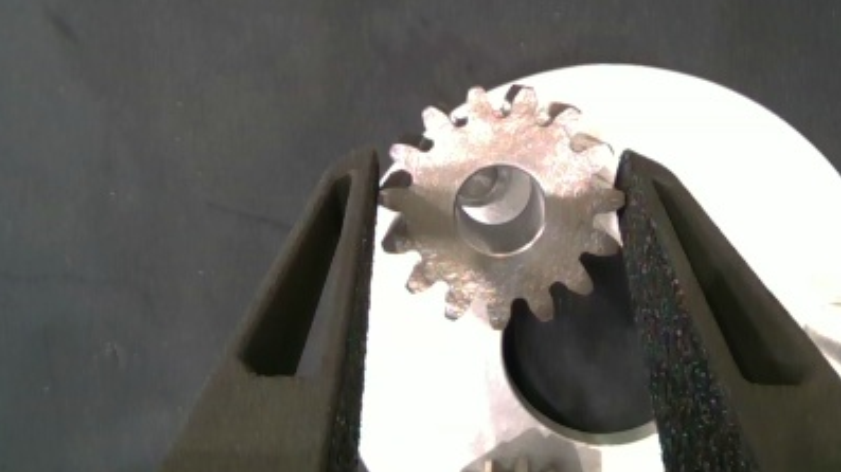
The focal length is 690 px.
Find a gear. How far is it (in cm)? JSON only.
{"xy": [515, 164], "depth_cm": 11.2}
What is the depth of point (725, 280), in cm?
9.4
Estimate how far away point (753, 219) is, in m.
0.162
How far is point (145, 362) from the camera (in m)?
0.189
